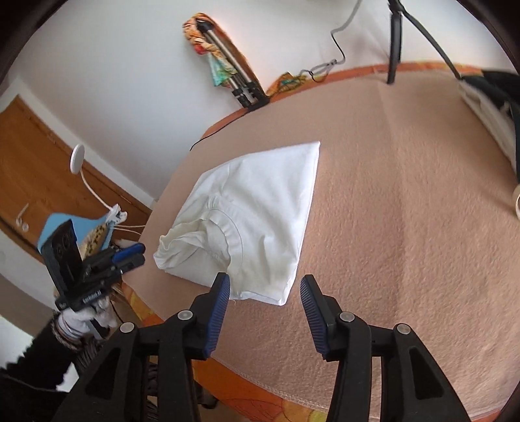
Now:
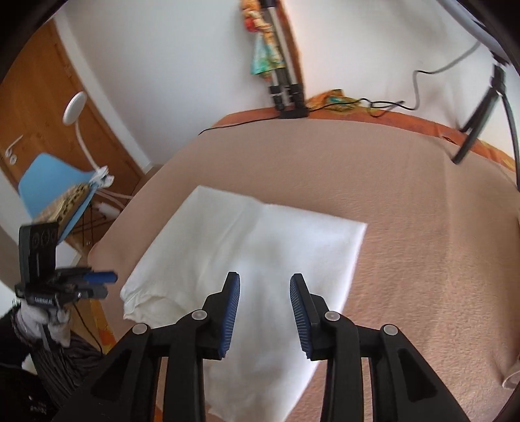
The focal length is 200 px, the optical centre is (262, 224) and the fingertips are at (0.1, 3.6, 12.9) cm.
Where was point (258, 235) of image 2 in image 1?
[242, 174]
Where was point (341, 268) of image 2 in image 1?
[304, 163]
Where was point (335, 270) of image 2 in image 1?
[300, 166]
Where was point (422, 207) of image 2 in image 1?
[364, 119]
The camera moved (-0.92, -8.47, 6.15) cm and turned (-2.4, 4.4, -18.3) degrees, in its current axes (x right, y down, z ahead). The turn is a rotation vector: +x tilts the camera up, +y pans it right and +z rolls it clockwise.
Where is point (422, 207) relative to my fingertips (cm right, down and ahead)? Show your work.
Same point in image 1: (364, 119)
Lens distortion: too large to triangulate
Estimated depth ≈ 15.9 cm
Right of the camera ≈ 16.7 cm
Down from the camera ≈ -1.8 cm
Offset = (right, down, depth) − fingertips = (16.7, -1.8, 15.9) − (0.1, 3.6, 12.9) = (16.6, -5.4, 3.0) cm
Between the fingers? no
